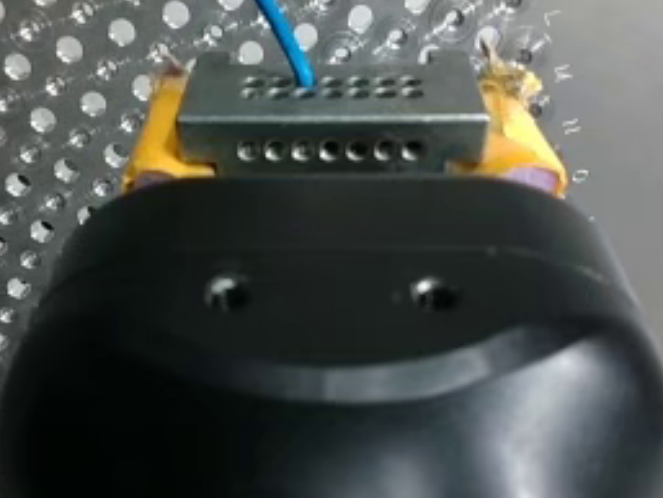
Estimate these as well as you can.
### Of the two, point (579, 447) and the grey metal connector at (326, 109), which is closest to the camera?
point (579, 447)

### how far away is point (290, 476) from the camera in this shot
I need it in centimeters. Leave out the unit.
7.9

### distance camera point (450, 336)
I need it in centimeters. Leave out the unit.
8.6

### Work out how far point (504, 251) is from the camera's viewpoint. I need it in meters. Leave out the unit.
0.098

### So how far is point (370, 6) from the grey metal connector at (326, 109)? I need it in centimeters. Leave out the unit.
13.7

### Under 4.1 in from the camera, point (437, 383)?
yes

